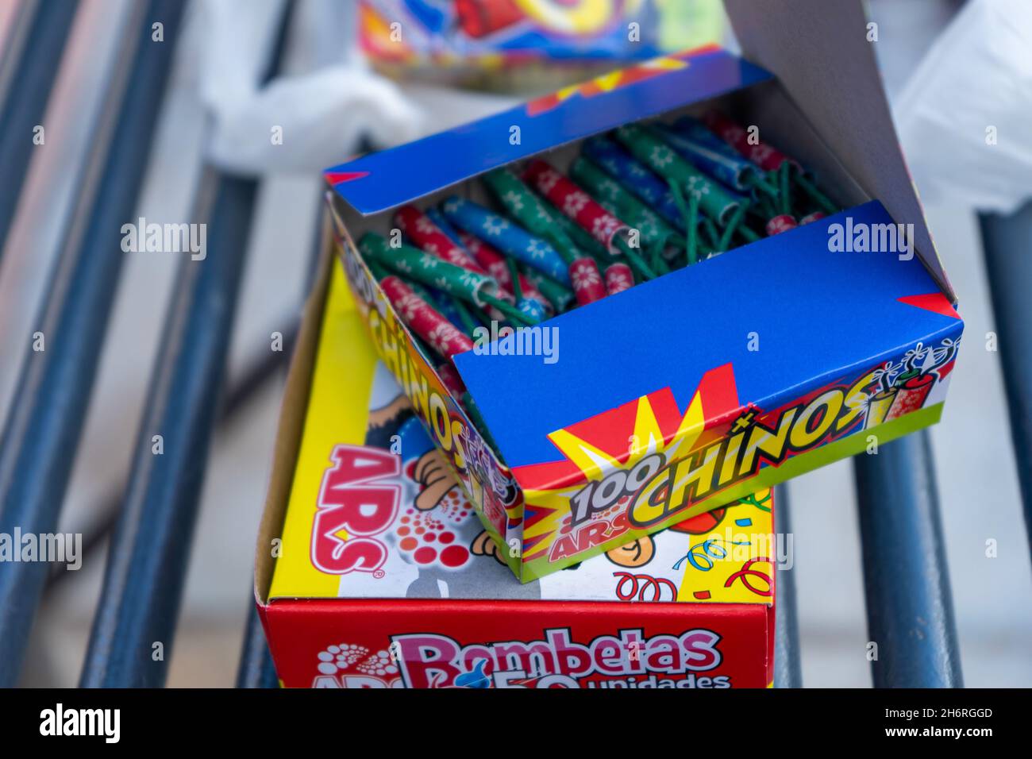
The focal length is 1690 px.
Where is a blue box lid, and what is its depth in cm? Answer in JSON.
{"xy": [711, 337], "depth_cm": 39.0}
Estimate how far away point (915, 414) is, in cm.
41.3
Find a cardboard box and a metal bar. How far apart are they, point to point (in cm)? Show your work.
Cardboard box: at (444, 573), depth ≈ 38.7 cm
Metal bar: at (179, 460), depth ≈ 45.8 cm
Offset in the image plane ≈ 7.8 cm
Depth offset = 45.8 - 38.7 = 7.1 cm
Distance = sqrt(offset in the image plane^2 + depth offset^2) = sqrt(7.8^2 + 7.1^2) = 10.5 cm
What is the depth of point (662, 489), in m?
0.38
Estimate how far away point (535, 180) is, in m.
0.47
